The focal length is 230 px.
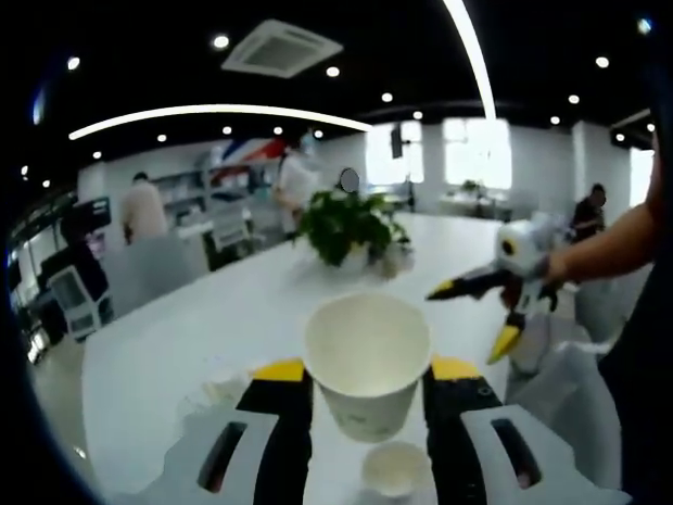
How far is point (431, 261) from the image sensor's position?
2.893 ft

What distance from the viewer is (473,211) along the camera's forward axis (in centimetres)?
267.2

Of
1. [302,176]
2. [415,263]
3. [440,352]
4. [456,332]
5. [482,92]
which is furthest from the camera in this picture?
[482,92]

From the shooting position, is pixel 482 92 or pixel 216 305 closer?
pixel 216 305

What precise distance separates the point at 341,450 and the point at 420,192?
229.47 inches

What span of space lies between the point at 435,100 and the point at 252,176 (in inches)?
171.78

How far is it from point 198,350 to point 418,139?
5.94 meters

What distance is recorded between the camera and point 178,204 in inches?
155.74

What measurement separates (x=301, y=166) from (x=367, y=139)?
5.15m

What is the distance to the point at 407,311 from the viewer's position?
0.369 ft

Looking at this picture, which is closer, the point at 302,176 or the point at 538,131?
the point at 302,176

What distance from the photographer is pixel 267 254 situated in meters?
1.20

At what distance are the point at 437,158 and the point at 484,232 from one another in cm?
450.3

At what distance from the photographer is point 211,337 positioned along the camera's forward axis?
53.6 cm

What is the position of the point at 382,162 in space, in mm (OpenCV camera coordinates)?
(1193, -2424, 5776)

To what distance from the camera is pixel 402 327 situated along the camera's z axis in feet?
0.37

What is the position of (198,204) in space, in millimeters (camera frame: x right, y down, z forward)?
(-3048, -1051, 4322)

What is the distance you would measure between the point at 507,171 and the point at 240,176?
6.25 metres

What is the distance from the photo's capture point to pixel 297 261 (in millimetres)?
1046

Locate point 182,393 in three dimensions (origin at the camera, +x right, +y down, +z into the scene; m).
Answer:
(-0.338, 0.289, 0.339)

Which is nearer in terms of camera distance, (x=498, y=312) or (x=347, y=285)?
(x=498, y=312)

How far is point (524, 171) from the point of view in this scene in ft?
11.82

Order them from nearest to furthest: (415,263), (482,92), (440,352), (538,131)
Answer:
(440,352), (415,263), (482,92), (538,131)
